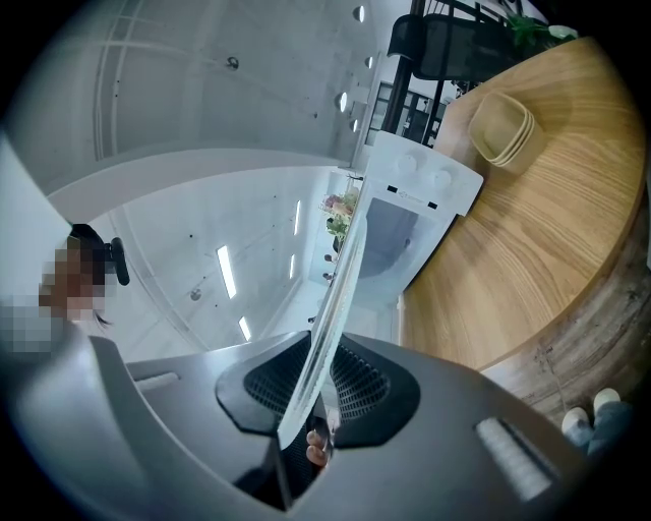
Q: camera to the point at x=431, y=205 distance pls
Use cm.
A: 30.5
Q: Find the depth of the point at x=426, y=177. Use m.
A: 0.252
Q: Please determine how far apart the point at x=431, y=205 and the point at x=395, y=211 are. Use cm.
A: 28.2
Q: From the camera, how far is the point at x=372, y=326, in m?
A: 0.415
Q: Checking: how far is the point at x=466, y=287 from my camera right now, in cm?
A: 22.9
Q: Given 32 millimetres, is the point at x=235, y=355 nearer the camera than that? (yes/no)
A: no
